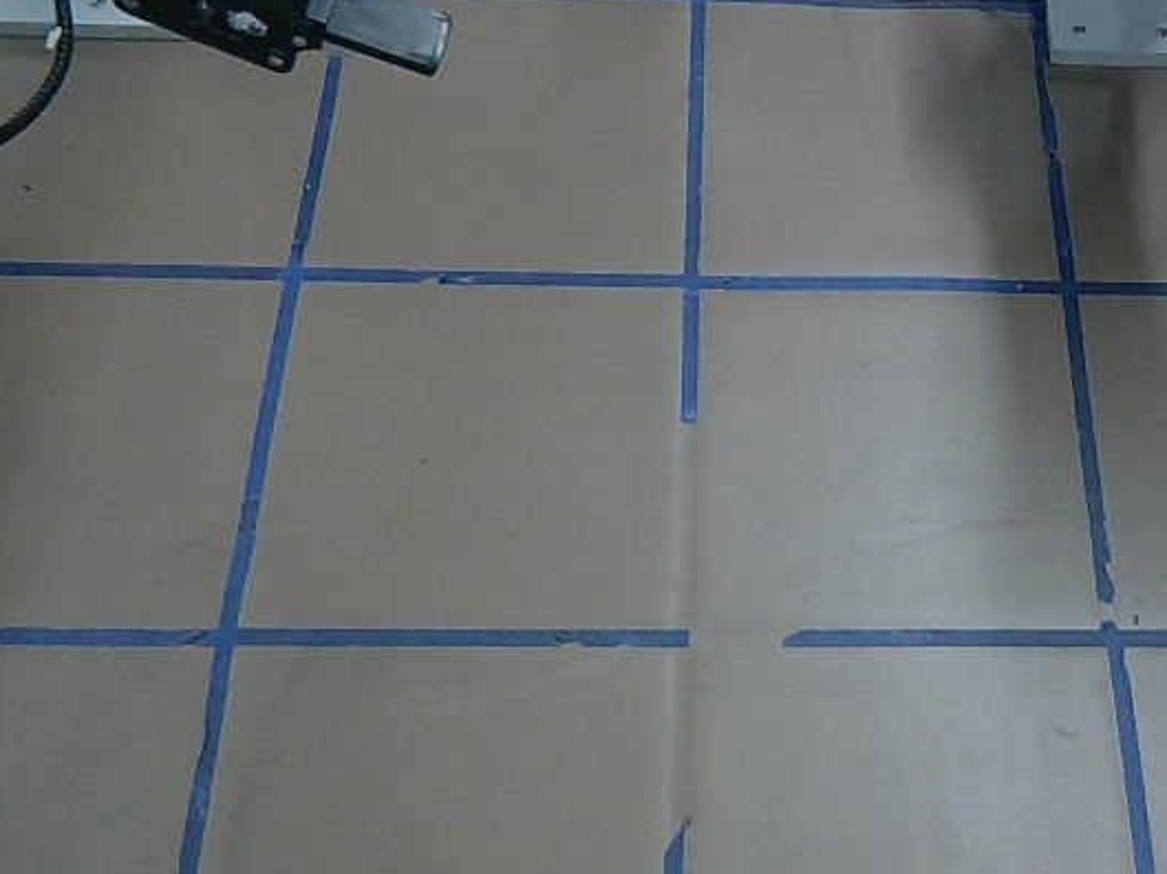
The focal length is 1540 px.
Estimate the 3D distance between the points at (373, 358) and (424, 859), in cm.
30.7
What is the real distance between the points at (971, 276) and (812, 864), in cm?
38.5
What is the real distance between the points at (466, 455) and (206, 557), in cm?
15.3
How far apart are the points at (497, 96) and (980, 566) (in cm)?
45.8
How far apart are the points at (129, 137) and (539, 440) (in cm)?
35.6
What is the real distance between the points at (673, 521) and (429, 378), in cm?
17.9
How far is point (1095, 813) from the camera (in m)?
0.81
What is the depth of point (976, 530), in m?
0.89
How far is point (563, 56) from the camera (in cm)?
105.1
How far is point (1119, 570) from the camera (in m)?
0.89
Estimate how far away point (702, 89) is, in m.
1.04
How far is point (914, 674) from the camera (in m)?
0.85
